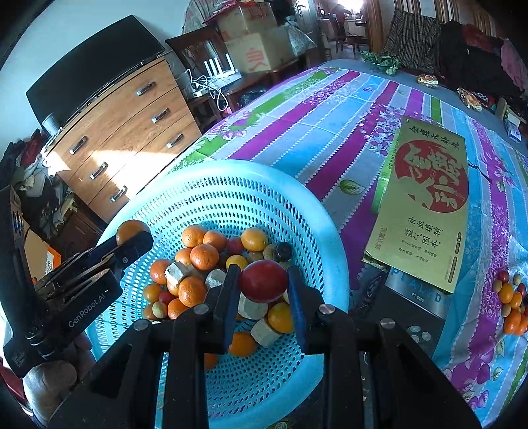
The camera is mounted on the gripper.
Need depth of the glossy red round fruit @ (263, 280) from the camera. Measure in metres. About 0.107 m from the camera.
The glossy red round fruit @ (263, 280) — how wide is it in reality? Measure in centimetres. Around 2.6 cm across.
